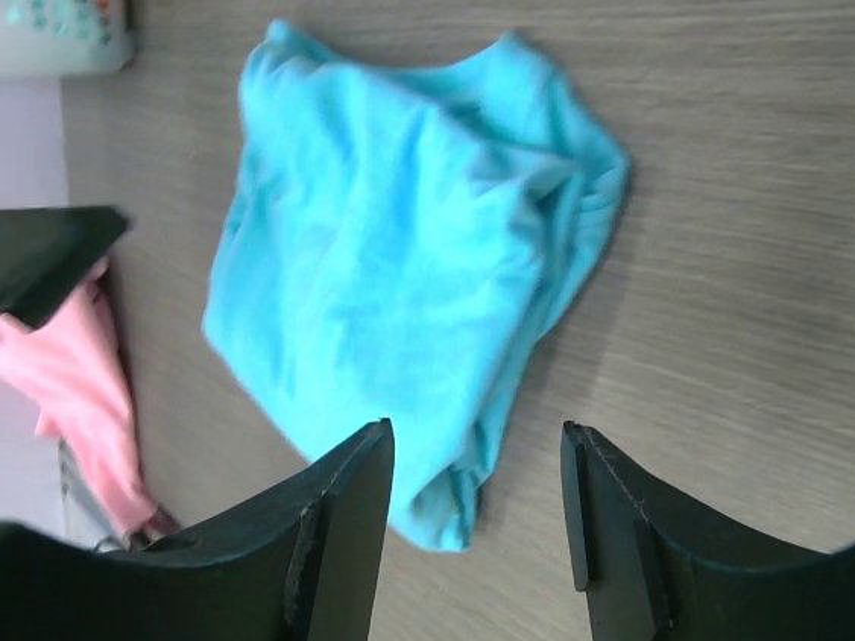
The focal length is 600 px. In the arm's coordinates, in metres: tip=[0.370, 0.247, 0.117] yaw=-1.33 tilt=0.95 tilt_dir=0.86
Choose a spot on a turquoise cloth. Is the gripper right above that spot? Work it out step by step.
Turquoise cloth: at (422, 213)
Where the gripper would land: (644, 382)
Gap right in the picture ≈ -0.080 m
Gap up in the picture ≈ 0.064 m
Picture right, in the arm's axes = (cos(yaw), sin(yaw)) = (cos(-1.33), sin(-1.33)) = (0.238, -0.971)
Picture up, in the arm's axes = (-sin(yaw), cos(yaw)) = (0.971, 0.238)
Move = gap right * picture right + gap up * picture up = -0.080 * (0.238, -0.971) + 0.064 * (0.971, 0.238) = (0.043, 0.093) m
Target = tip + move = (0.370, 0.247) + (0.043, 0.093) = (0.413, 0.340) m
Length of the move = sqrt(0.043^2 + 0.093^2) = 0.102 m
Lined up (within 0.02 m)? 0.102 >= 0.02, so no
